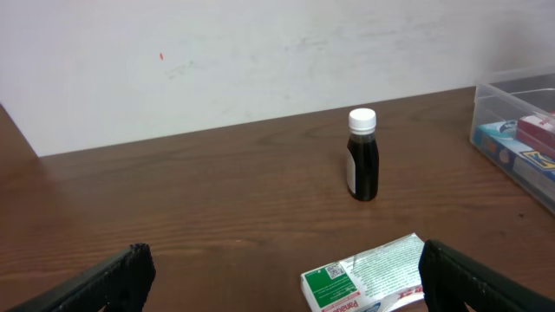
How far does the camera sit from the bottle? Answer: about 13 inches
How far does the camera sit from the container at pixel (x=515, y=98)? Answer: about 12 inches
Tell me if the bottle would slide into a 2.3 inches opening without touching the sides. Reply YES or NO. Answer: YES
